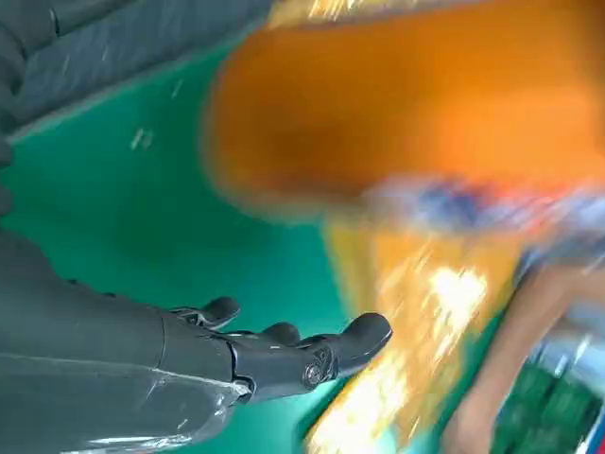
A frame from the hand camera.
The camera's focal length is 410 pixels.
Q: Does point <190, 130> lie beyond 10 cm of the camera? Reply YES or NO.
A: YES
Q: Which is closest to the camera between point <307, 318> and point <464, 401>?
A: point <307, 318>
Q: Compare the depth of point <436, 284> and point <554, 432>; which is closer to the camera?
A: point <436, 284>
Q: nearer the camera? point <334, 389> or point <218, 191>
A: point <218, 191>
